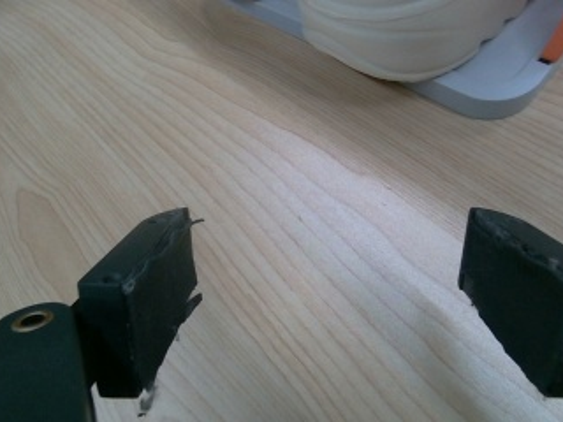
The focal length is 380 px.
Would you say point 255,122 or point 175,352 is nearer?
point 175,352

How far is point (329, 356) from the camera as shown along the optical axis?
143 millimetres

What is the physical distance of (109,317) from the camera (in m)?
0.067

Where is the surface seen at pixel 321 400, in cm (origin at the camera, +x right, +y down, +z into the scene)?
(1.4, 6.8, 13.7)

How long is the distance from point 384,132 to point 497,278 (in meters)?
0.107

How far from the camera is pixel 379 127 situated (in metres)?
0.179

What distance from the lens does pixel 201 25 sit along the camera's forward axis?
9.69 inches

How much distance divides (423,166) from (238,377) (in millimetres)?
116

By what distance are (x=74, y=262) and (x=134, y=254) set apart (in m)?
0.139

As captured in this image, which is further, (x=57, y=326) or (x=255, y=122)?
(x=255, y=122)

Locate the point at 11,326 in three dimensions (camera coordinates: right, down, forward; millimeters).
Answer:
(-44, 19, 64)

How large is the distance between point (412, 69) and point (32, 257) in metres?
0.206

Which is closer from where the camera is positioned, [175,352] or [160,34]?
[175,352]

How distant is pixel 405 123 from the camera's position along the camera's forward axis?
17.6 cm

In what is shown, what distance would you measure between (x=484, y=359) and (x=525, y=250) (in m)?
0.073

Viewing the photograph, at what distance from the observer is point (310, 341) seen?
0.481 feet

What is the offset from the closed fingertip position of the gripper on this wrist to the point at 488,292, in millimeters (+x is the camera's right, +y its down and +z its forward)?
(35, 13, -25)

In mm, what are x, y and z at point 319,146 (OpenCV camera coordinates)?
(18, -31, 183)

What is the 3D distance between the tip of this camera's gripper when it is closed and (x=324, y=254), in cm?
5.0

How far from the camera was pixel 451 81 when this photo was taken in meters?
0.164

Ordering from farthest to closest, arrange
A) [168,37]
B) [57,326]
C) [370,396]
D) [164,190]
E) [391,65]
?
[168,37] > [164,190] > [391,65] > [370,396] > [57,326]

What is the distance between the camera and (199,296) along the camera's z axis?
0.545 ft

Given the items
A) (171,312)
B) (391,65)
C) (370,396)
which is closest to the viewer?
(171,312)

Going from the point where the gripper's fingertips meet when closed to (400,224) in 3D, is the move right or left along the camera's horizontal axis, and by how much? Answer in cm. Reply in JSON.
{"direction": "right", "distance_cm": 3.6}

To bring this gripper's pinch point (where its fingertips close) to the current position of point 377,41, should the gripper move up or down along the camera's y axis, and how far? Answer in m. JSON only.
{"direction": "up", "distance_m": 0.073}

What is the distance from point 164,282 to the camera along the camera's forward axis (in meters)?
0.080

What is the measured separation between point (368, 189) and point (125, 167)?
131mm
